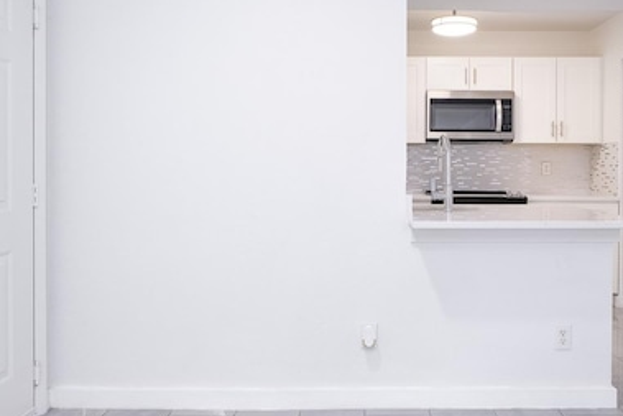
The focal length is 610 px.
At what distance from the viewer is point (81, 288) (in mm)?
3040

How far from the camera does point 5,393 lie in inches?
108

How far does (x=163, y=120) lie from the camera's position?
2.94m

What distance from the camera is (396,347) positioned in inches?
116

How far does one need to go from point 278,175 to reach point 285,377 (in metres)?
0.96

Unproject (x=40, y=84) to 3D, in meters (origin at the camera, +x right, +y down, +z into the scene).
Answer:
(-1.21, -0.56, 2.85)

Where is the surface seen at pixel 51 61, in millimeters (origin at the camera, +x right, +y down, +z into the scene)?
(-1211, -691, 2969)

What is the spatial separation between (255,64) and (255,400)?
1.58 m

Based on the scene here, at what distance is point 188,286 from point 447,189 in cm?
135

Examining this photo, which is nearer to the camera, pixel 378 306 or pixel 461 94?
pixel 378 306

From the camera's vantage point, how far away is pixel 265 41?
289 centimetres

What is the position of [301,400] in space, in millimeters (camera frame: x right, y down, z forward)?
(-39, 904, 2975)

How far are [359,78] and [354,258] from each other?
2.81 feet

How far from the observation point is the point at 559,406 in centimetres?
289

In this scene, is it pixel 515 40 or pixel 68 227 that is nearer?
pixel 68 227

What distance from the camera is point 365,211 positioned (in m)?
2.91

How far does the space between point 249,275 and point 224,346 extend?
36cm

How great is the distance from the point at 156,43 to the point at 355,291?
1.50m

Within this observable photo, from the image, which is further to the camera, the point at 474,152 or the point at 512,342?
the point at 474,152

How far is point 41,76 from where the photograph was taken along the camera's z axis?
112 inches

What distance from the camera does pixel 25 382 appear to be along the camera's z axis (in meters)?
2.88
